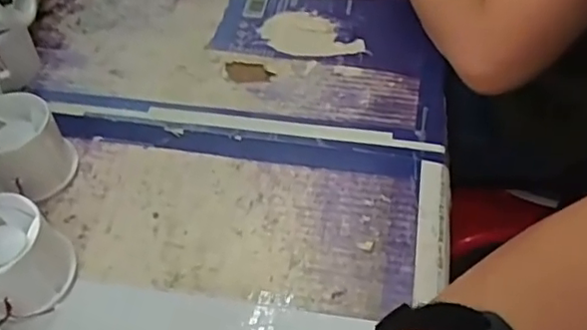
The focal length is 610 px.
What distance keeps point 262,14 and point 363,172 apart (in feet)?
0.630

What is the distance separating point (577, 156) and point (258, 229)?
1.471 ft

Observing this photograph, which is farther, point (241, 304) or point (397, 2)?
point (397, 2)

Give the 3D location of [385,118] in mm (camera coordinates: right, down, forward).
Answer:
(67, -34, 444)

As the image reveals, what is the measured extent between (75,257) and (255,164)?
0.426ft

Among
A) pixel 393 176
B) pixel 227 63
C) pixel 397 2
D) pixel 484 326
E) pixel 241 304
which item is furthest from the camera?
pixel 397 2

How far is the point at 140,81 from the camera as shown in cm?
46.7

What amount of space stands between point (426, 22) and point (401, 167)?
143 millimetres

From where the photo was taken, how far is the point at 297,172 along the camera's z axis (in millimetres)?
411

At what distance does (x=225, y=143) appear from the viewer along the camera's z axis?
0.430 m

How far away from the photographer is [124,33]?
508 millimetres

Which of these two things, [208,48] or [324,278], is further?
[208,48]

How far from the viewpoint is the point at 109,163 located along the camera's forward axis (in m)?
0.419

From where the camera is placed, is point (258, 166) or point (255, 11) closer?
point (258, 166)

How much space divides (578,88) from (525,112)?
54mm

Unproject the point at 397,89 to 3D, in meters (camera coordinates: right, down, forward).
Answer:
(0.079, -0.058, 0.463)

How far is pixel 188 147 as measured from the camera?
427mm

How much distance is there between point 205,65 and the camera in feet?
1.582

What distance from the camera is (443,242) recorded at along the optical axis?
0.379 meters

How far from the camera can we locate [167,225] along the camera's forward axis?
1.266 feet

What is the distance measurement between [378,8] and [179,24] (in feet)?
0.564

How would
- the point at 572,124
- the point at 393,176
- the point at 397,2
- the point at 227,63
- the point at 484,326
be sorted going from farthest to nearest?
the point at 572,124, the point at 397,2, the point at 227,63, the point at 393,176, the point at 484,326

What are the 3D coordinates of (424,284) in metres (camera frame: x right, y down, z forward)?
(0.077, 0.071, 0.361)
